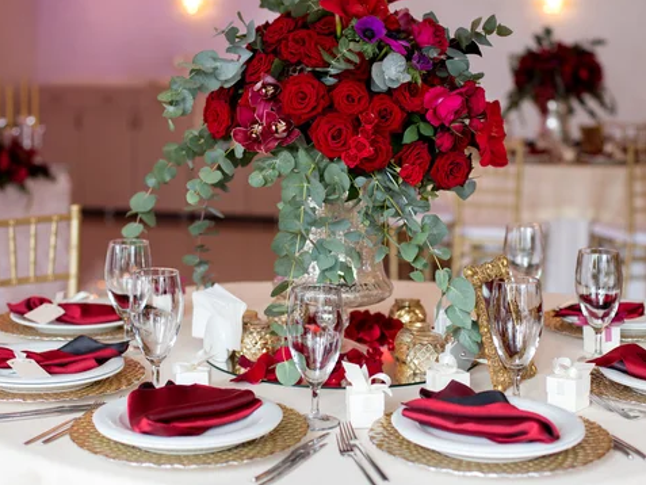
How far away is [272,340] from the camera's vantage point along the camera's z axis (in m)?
1.59

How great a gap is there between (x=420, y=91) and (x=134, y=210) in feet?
1.86

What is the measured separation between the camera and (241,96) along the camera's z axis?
5.01 ft

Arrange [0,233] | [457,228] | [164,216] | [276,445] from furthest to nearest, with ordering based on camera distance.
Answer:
[164,216] > [457,228] > [0,233] > [276,445]

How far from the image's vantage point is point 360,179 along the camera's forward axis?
4.87ft

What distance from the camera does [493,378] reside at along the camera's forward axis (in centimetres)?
142

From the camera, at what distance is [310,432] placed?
1.25m

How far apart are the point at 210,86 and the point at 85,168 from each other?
9.58m

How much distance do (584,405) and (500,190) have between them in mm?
3824

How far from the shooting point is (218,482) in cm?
106

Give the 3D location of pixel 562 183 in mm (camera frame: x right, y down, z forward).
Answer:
(1307, -321, 5241)

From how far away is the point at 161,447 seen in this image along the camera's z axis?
1104 millimetres

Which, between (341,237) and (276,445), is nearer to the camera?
(276,445)

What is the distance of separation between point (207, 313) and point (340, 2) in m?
0.56

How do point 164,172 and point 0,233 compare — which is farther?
point 0,233

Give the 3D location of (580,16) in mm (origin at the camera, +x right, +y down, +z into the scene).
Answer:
(2357, -2066, 8786)

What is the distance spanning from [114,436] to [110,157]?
387 inches

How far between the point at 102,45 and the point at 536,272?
952 cm

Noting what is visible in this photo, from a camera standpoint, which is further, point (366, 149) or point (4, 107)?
point (4, 107)

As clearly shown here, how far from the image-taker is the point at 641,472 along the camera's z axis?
1093mm

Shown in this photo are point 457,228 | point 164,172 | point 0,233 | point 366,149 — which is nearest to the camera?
point 366,149

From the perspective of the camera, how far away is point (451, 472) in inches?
42.2

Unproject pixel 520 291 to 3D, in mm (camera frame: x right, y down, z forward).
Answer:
(260, 65, 1267)
